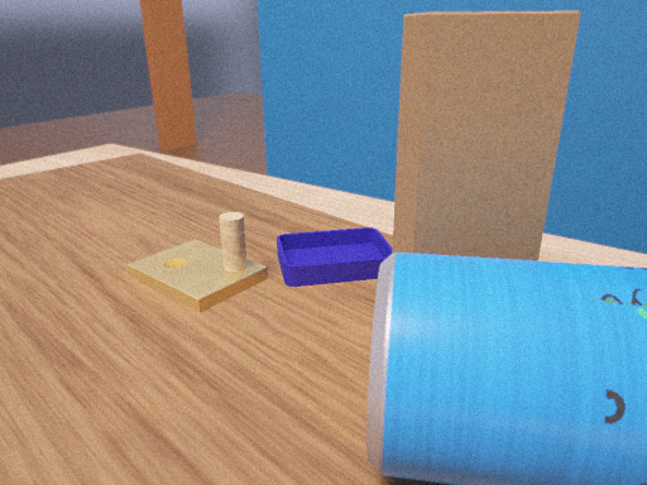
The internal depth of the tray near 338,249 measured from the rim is 1 cm.
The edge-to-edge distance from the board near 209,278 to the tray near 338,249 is 1 cm.
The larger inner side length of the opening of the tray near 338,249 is 7 cm.
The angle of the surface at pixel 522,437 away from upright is 7°.
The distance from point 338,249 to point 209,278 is 9 cm.
